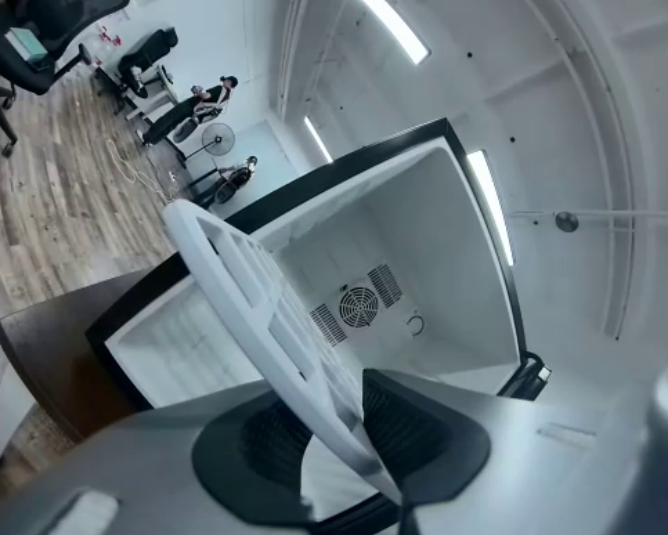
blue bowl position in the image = Blue bowl not found.
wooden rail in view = No.
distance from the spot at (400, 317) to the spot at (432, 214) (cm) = 23
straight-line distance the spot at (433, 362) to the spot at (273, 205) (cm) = 40
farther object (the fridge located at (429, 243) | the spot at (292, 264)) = spot at (292, 264)
